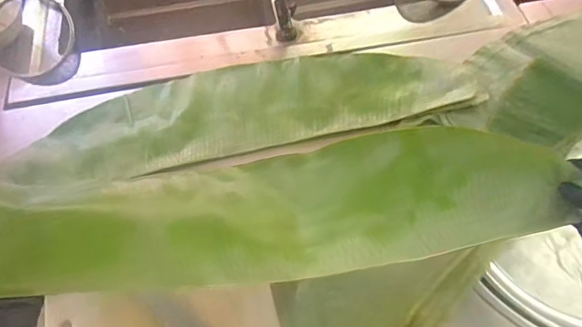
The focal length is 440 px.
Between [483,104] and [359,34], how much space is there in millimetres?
290

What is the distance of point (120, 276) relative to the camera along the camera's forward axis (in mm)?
490

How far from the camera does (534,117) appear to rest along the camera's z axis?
2.837ft

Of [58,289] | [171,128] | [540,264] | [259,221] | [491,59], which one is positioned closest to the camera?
[58,289]

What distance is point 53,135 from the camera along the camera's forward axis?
86.6cm

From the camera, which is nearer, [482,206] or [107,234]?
[107,234]

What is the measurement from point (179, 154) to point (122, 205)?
11.50 inches

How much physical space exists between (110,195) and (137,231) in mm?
63

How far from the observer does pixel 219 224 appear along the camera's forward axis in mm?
543

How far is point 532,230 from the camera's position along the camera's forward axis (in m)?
0.568

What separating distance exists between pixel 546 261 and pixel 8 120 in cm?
105.4

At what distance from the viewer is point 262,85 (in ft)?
2.878

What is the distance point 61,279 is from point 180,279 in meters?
0.130

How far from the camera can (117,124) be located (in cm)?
85.1

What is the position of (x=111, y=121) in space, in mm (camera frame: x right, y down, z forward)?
(-360, -85, 866)

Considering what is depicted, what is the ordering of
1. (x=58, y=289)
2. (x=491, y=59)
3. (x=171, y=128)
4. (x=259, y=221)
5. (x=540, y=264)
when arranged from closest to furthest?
1. (x=58, y=289)
2. (x=259, y=221)
3. (x=540, y=264)
4. (x=171, y=128)
5. (x=491, y=59)

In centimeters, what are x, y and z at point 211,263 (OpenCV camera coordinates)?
(-9.4, 11.7, 51.0)

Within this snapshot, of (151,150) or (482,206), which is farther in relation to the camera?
(151,150)

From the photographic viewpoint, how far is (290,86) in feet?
2.867

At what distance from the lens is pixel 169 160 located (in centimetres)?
78.8

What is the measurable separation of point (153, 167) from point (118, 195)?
0.248 metres

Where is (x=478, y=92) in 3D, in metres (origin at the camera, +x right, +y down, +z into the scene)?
(0.346, -0.132, 0.857)

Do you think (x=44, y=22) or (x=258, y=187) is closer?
(x=258, y=187)
